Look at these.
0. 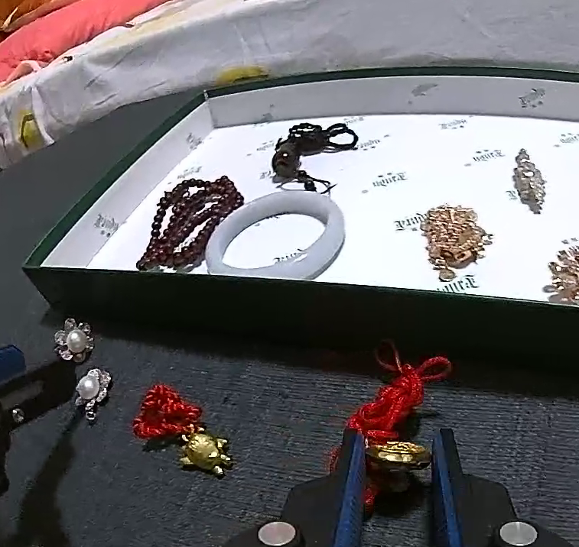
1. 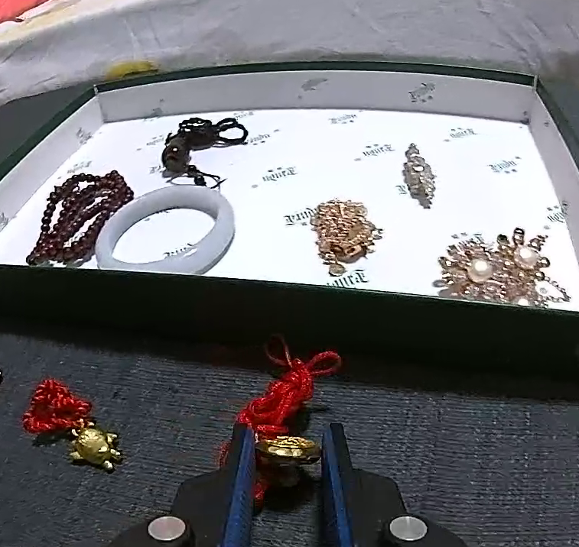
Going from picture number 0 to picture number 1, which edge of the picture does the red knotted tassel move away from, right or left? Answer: right
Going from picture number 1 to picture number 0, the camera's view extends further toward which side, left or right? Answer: left
